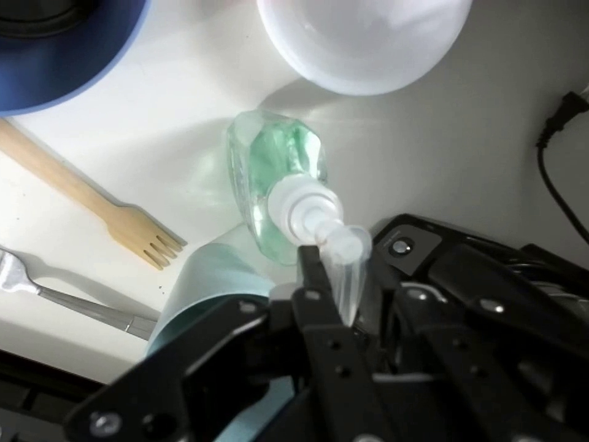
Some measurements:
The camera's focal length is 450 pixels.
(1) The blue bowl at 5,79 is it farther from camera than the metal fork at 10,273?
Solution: no
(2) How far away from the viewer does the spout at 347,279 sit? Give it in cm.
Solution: 16.1 cm
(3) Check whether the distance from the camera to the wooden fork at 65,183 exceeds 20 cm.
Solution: yes
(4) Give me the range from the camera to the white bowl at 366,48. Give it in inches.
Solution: 12.1 in
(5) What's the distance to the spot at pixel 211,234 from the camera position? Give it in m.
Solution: 0.322 m
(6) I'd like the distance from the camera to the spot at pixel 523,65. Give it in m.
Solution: 0.348 m
